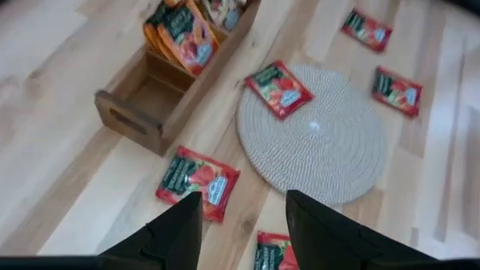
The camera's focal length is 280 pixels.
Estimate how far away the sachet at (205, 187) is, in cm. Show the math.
Actual size: about 7.4 cm
Edge pixels: (165, 170), (228, 197)
Size in pixels = sqrt((228 - 165)^2 + (197 - 170)^2) = 69 px
Distance = focal length * actual size / size in pixels = 280 * 7.4 / 69 = 30.0 cm
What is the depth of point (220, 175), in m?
0.31
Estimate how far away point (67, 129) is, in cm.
30.0
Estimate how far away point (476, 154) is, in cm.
39.3
